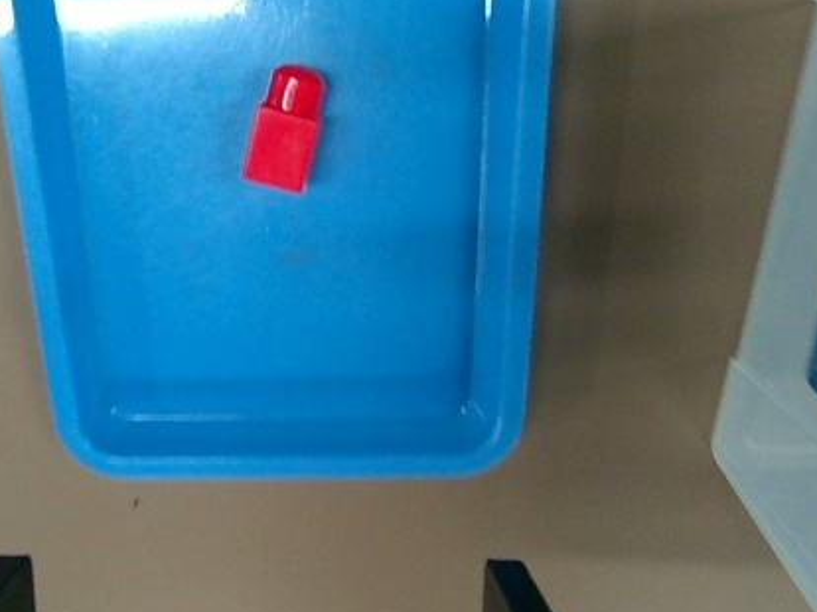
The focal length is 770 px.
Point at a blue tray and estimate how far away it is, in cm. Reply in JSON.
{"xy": [241, 330], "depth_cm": 43.7}
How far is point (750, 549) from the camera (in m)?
0.480
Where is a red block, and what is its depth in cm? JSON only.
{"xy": [285, 133], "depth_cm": 36.7}
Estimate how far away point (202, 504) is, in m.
0.480
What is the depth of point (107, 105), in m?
0.393
